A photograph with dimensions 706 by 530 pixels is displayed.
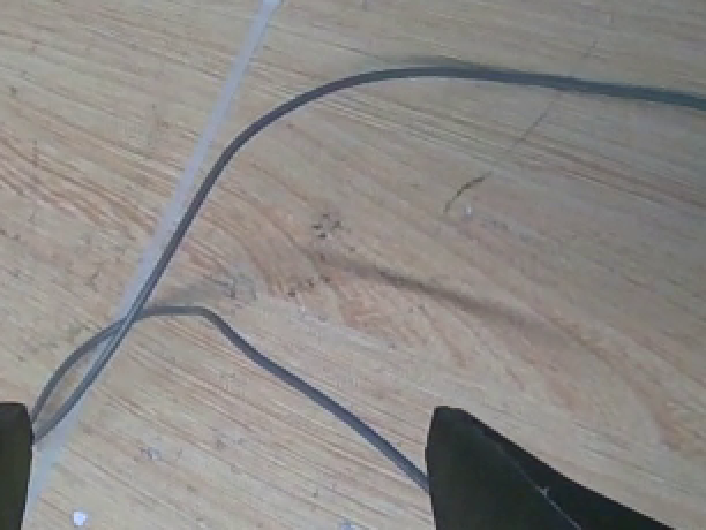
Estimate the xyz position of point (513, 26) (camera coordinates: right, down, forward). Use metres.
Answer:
(0.046, -0.069, 0.272)

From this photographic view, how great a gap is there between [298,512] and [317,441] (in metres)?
0.02

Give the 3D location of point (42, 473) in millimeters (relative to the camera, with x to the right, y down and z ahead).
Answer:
(-104, 70, 293)

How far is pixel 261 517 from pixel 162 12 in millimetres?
173

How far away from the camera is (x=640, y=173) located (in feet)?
0.83

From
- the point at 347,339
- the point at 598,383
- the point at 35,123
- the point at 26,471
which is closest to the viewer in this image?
the point at 26,471

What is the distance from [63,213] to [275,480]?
121 millimetres

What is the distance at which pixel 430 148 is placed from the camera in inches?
10.75

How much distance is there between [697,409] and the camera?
0.780 ft

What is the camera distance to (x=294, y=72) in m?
0.29

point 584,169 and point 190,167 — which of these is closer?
point 584,169

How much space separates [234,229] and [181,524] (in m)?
0.09

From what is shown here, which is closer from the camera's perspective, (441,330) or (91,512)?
(441,330)

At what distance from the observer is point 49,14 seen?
327mm

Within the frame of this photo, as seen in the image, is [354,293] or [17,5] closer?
[354,293]

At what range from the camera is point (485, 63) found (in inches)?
10.74

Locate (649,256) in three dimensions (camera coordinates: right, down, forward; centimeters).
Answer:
(7.7, -0.2, 24.9)

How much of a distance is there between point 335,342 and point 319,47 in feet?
0.31

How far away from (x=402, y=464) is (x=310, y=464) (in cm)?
2.8

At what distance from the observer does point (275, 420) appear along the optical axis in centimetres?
27.2

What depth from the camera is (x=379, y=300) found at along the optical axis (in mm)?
269

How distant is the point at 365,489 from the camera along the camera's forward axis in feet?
0.85

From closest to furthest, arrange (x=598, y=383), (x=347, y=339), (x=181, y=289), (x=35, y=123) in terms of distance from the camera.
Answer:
(x=598, y=383) < (x=347, y=339) < (x=181, y=289) < (x=35, y=123)
